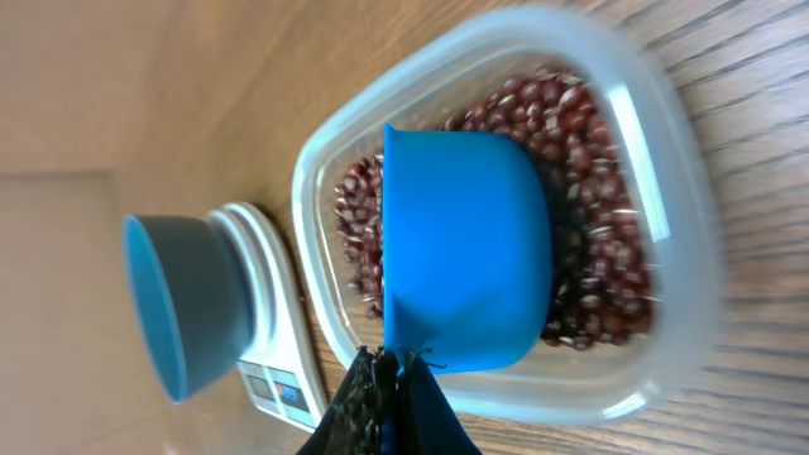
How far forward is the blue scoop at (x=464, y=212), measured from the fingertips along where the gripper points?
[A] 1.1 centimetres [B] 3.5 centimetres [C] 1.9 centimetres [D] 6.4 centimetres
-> [B] 3.5 centimetres
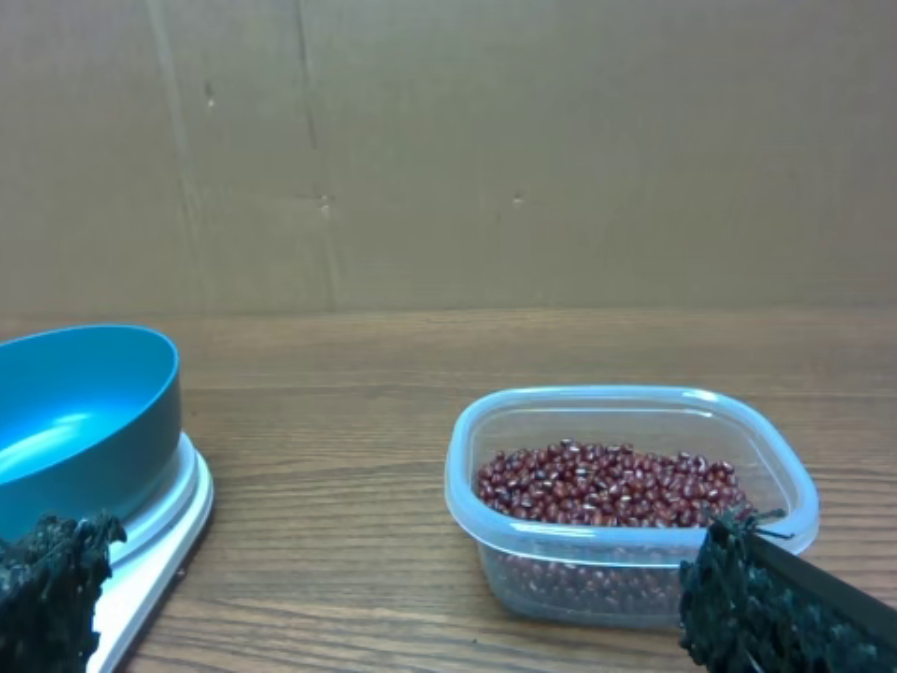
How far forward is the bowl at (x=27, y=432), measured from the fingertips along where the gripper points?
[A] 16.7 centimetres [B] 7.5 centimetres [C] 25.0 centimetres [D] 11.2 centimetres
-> [C] 25.0 centimetres
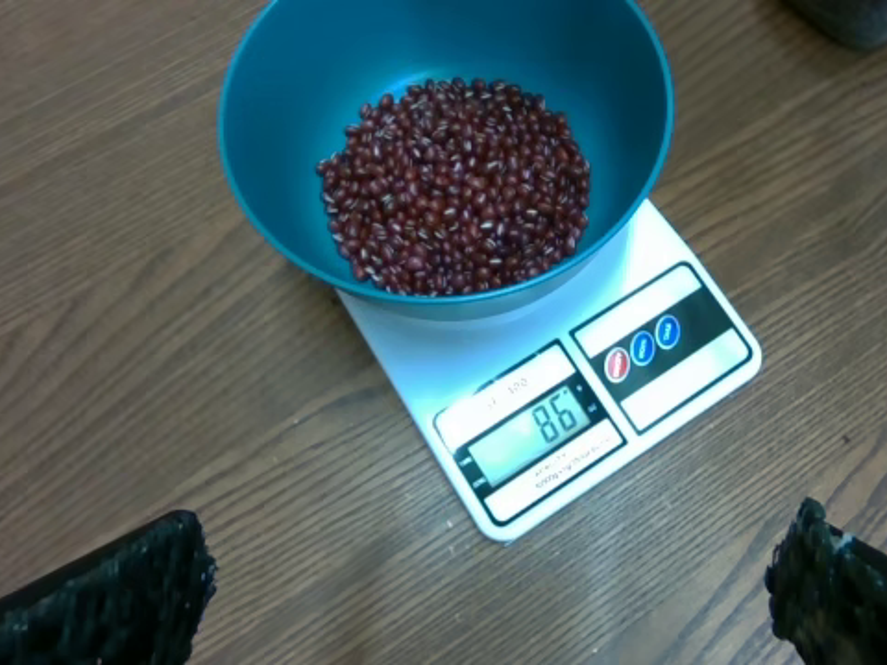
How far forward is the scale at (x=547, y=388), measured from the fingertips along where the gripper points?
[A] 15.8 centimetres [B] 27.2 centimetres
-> [A] 15.8 centimetres
